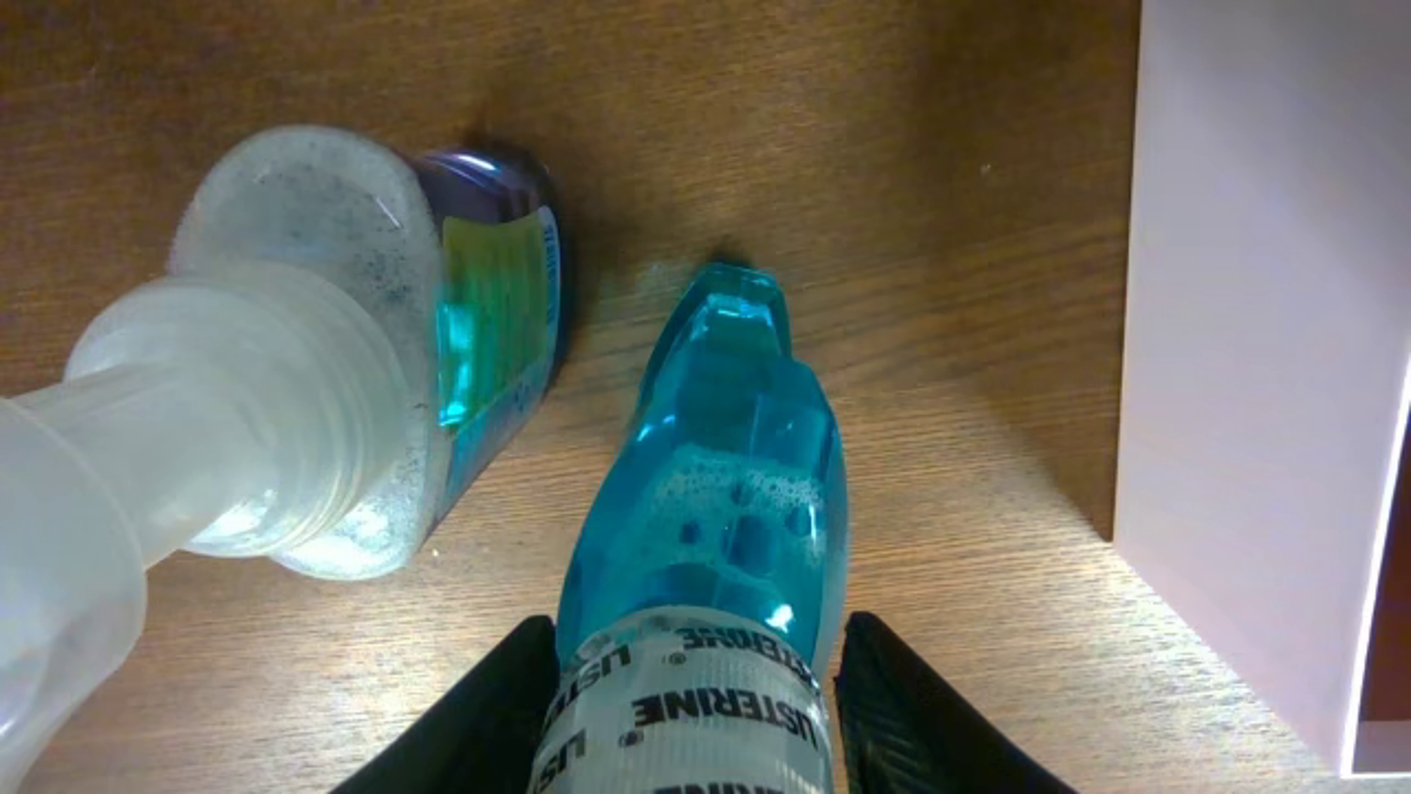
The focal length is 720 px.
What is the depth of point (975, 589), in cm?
24.0
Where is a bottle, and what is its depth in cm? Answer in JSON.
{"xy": [305, 382], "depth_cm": 9.7}
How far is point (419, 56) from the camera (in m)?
0.199
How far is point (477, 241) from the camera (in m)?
0.136
